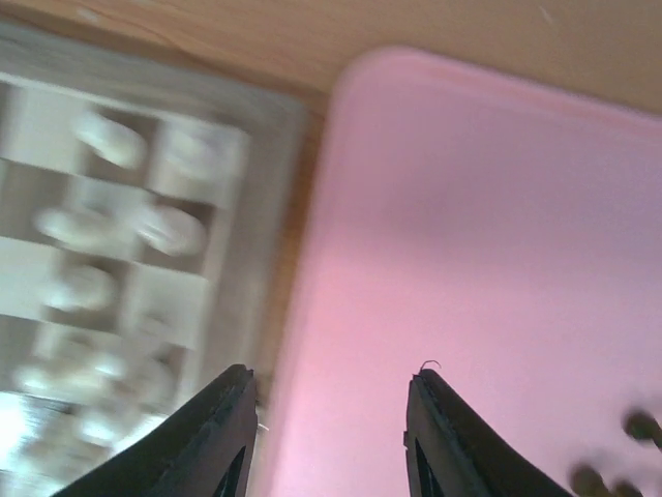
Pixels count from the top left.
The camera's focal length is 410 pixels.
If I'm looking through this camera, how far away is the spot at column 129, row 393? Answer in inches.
About 6.6 inches.

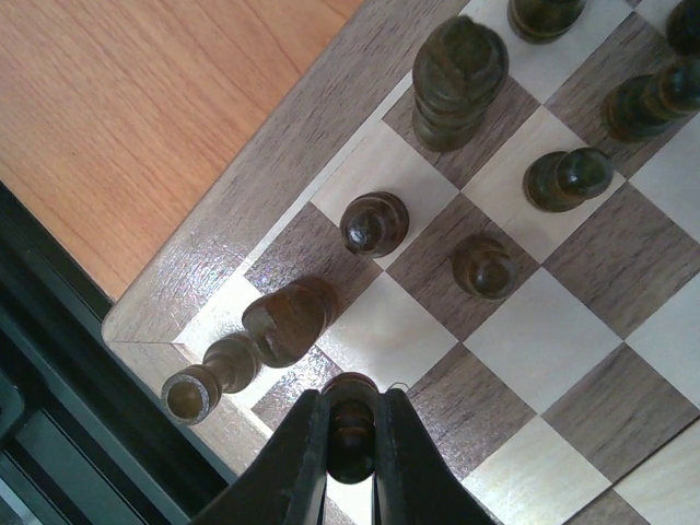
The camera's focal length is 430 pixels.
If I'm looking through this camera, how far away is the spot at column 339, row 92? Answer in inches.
About 4.7 inches.

